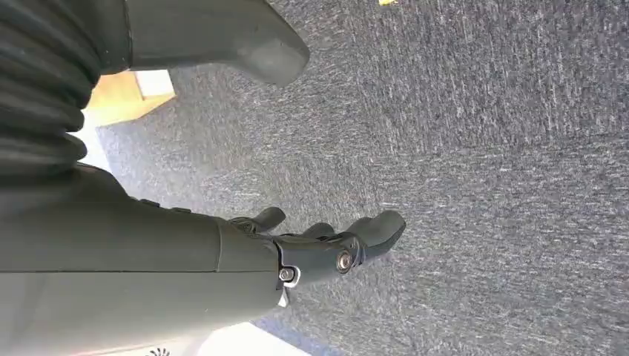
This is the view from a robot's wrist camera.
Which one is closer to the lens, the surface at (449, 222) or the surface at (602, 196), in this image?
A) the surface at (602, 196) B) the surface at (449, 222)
A
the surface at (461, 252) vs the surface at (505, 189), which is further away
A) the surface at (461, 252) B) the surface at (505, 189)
A
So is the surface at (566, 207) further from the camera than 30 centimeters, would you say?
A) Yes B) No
A
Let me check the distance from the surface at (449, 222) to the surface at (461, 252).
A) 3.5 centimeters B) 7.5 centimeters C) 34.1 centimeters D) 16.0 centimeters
B
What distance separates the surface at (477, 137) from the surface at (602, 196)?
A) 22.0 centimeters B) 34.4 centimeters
A
